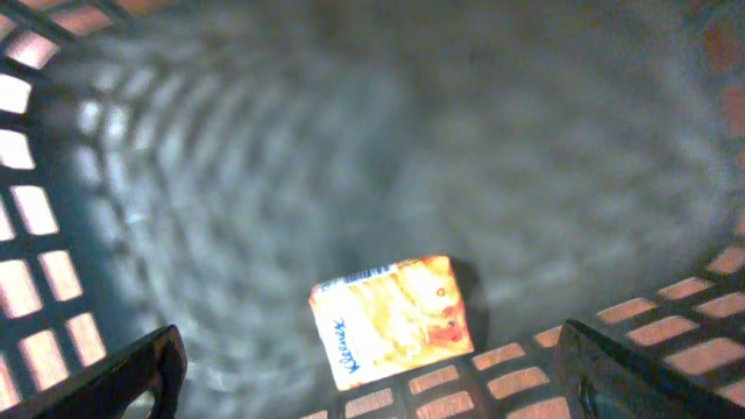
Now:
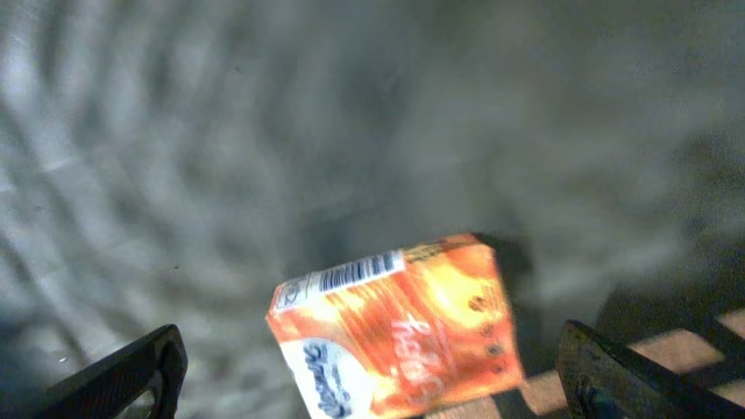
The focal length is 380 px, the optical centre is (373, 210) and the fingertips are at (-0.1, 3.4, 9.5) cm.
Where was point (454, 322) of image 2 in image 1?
[427, 304]
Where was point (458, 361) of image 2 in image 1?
[429, 330]
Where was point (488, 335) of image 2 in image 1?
[448, 313]
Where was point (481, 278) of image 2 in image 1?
[443, 276]
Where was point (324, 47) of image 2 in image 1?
[353, 137]
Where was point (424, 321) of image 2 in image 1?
[408, 303]
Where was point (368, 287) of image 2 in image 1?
[375, 281]
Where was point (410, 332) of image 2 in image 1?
[399, 310]
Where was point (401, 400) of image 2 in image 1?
[393, 357]
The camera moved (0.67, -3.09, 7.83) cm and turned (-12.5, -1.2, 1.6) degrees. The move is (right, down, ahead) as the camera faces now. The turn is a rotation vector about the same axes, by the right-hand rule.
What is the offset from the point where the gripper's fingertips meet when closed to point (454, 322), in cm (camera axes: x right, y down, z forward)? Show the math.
Match in image 1: (427, 304)
Lens distortion: small
Without the rotation = (427, 304) rotated by (12.5, 1.2, -1.6) degrees = (435, 218)
Disparity in y = 218 - 322 = -104 px
Pixels from centre = 218 - 210 = 8 px
Depth = (focal length * move down - pixels from centre * move ahead) / disparity = (380 * (-3.09) - 8 * 7.83) / (-104) = (-1174.2 - 62.64) / (-104) = -1236.84 / (-104) = 11.9 cm
Right of the camera = (x - centre x) * depth / focal length = (454 - 373) * 11.9 / 380 = 2.5 cm
Down from the camera = (y - centre y) * depth / focal length = (322 - 210) * 11.9 / 380 = 3.5 cm
Offset = (right, down, depth) - fingertips = (2.5, 3.5, 11.9) - (-0.1, 3.4, 9.5) = (2.6, 0.1, 2.4) cm
Is that point where the fingertips would close? no
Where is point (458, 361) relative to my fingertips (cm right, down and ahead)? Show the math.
Match in image 1: (429, 330)
Lens distortion: small
Without the rotation = (429, 330) rotated by (12.5, 1.2, -1.6) degrees = (437, 242)
Disparity in y = 242 - 361 = -119 px
Pixels from centre = 242 - 210 = 32 px
Depth = (focal length * move down - pixels from centre * move ahead) / disparity = (380 * (-3.09) - 32 * 7.83) / (-119) = (-1174.2 - 250.56) / (-119) = -1424.76 / (-119) = 12.0 cm
Right of the camera = (x - centre x) * depth / focal length = (458 - 373) * 12.0 / 380 = 2.7 cm
Down from the camera = (y - centre y) * depth / focal length = (361 - 210) * 12.0 / 380 = 4.8 cm
Offset = (right, down, depth) - fingertips = (2.7, 4.8, 12.0) - (-0.1, 3.4, 9.5) = (2.8, 1.4, 2.5) cm
Is that point where the fingertips would close? no
